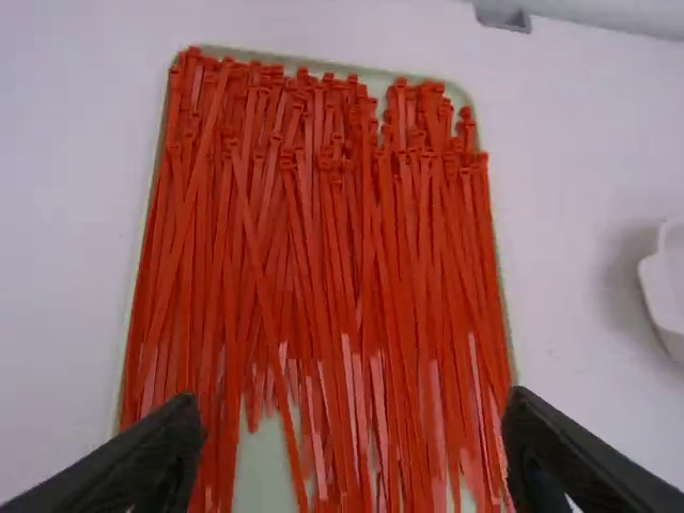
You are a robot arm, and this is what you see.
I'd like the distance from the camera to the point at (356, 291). From the lens, the point at (356, 291) is about 0.299 m away.
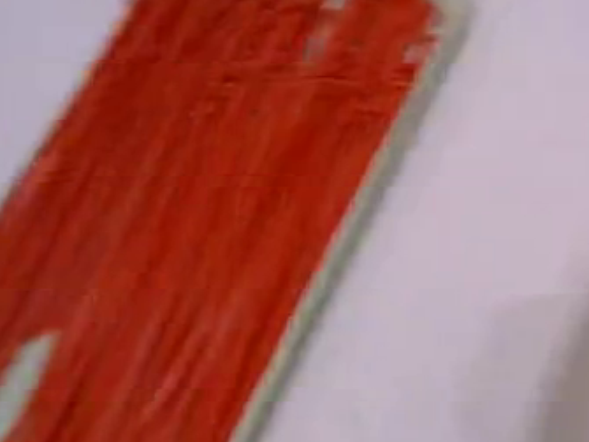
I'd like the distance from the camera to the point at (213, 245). From the lens, the point at (213, 245) is about 0.378 m away.
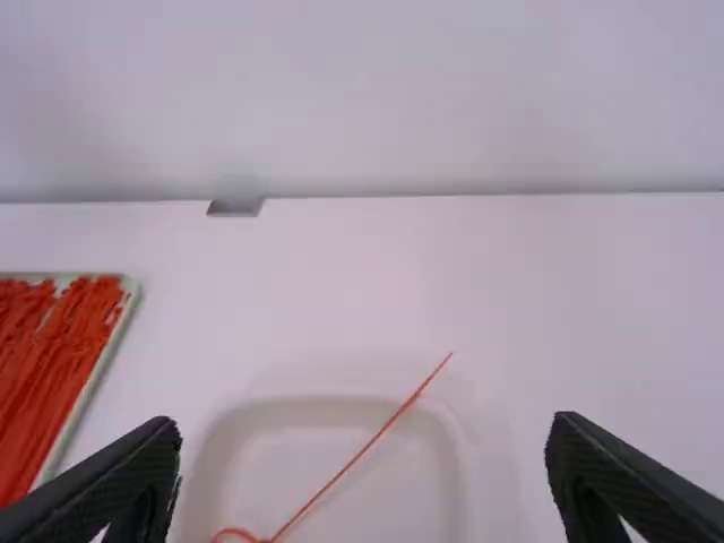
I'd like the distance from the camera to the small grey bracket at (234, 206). From the lens, the small grey bracket at (234, 206) is about 0.539 m away.
